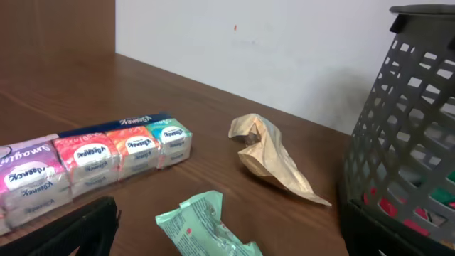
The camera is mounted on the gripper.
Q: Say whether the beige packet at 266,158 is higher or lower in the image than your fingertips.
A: Higher.
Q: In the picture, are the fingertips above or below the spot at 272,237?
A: Above.
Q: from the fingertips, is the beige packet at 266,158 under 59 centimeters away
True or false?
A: true
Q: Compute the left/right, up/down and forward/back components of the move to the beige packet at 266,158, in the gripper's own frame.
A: 2.2 inches to the right, 4.7 inches down, 8.6 inches forward.
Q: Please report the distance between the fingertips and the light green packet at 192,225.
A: Roughly 6.3 inches.
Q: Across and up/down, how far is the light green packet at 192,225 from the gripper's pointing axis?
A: 1.5 inches to the left, 4.7 inches down.
